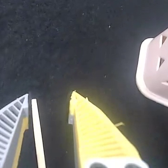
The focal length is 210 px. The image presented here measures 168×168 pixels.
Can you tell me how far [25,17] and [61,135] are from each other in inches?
4.69

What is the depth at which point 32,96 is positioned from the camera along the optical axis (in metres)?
0.181

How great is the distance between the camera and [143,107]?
223 mm

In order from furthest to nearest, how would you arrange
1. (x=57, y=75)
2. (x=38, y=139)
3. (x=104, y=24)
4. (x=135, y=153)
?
(x=104, y=24) → (x=57, y=75) → (x=38, y=139) → (x=135, y=153)

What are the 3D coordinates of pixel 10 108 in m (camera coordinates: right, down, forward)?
(-0.041, 0.014, 0.118)

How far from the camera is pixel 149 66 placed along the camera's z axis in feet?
0.740

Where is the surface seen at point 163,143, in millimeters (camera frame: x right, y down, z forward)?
(74, 55, 218)

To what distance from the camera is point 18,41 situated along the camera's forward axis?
0.194m

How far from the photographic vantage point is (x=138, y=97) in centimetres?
22.5

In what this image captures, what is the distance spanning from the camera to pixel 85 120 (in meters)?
0.115

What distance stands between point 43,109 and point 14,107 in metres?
0.064

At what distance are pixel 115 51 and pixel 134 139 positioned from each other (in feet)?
0.293

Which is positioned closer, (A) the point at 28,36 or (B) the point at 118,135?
(B) the point at 118,135

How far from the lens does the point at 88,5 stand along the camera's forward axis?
0.242 meters

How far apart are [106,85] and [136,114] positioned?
0.039 meters

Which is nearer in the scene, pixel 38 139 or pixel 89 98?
pixel 38 139

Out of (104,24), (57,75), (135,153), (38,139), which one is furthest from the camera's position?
(104,24)

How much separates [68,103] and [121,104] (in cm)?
5.4

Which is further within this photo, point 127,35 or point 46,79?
point 127,35

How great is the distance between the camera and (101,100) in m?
0.207

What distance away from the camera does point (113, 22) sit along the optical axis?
24.7 cm

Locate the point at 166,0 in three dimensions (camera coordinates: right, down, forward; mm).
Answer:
(108, -110, 295)

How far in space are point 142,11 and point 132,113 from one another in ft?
0.436
